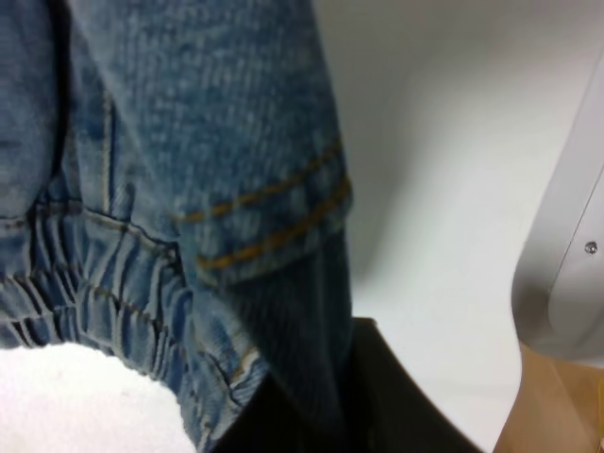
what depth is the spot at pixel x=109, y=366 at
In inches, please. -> Roughly 9.5 in from the viewpoint.
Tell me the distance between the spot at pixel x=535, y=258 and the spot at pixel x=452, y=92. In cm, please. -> About 8.0 cm apart.
